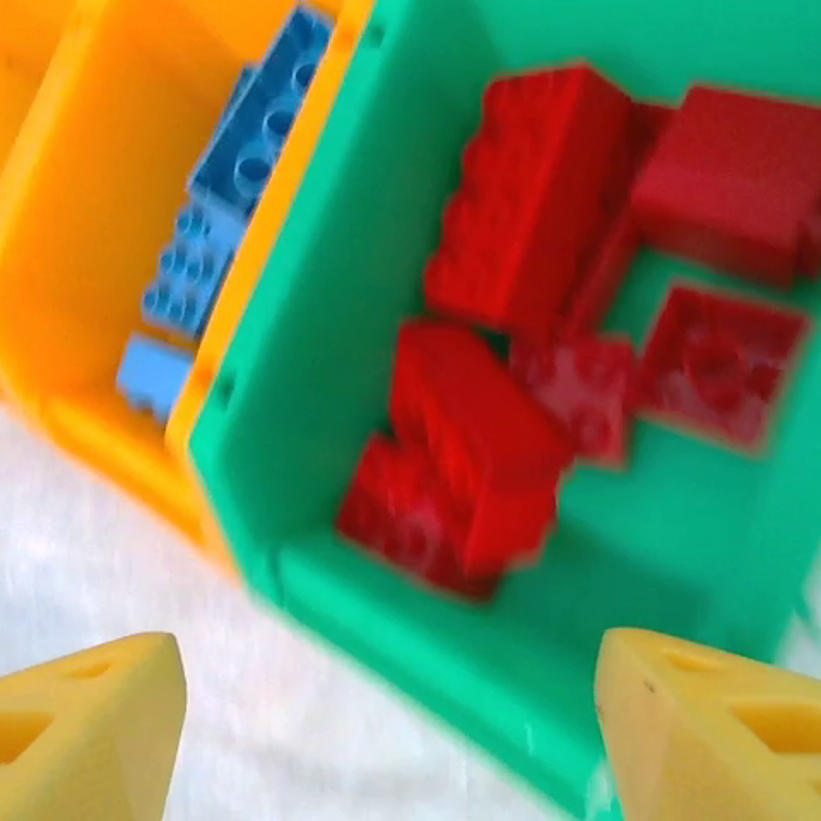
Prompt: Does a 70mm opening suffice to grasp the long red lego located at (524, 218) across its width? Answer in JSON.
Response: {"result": true}

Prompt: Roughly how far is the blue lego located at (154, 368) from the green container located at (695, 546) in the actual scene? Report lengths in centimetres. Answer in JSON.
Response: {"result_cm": 17.8}

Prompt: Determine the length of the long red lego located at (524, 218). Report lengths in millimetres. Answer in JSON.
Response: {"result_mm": 64}

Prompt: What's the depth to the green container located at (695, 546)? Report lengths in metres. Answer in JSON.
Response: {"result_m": 0.167}

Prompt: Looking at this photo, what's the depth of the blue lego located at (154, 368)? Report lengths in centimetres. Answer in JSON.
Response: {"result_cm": 23.4}

